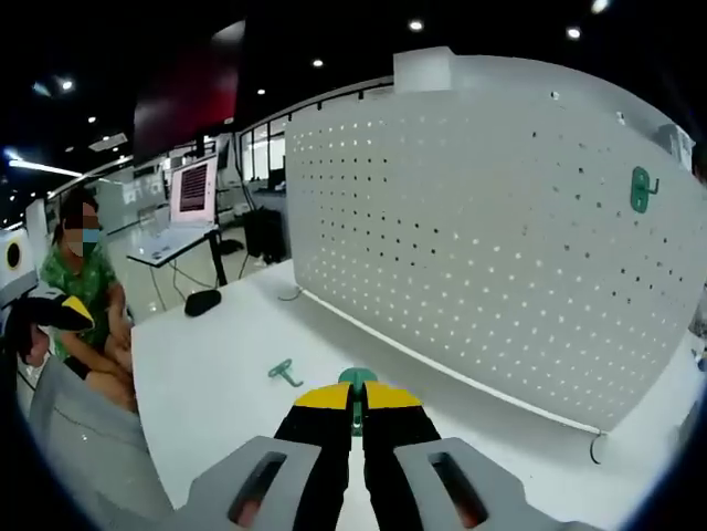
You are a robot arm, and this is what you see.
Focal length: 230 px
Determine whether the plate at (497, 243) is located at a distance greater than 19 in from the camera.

No.

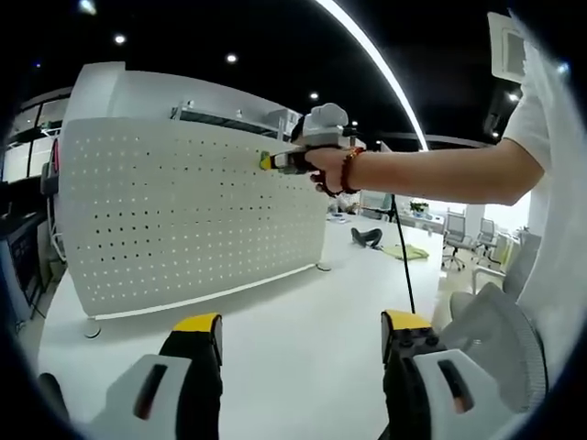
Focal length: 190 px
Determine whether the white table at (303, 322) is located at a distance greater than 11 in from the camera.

Yes.

